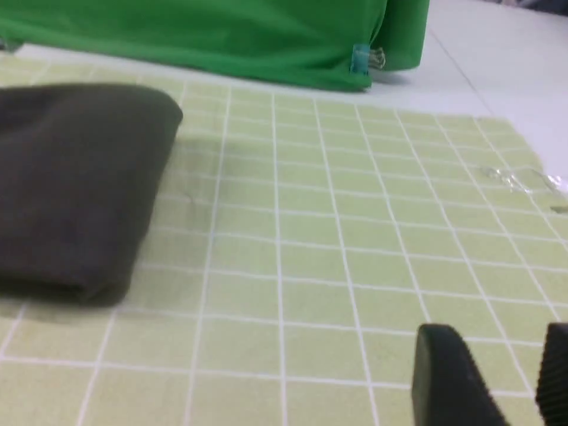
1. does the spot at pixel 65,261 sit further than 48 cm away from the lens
nope
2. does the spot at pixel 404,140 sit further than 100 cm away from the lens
nope
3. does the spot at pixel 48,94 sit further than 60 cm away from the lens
nope
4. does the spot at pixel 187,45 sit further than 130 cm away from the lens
nope
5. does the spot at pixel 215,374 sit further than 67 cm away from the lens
nope
